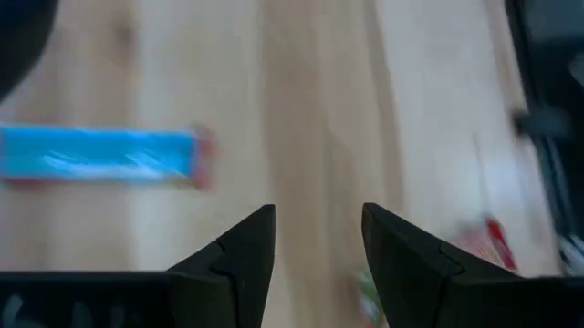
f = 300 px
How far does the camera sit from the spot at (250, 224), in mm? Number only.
86
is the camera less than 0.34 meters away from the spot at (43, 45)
Yes.
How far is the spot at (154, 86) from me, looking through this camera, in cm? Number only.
20.7
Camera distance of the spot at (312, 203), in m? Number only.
0.212
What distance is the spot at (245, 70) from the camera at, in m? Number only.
0.221
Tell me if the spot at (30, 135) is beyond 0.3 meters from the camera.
No.
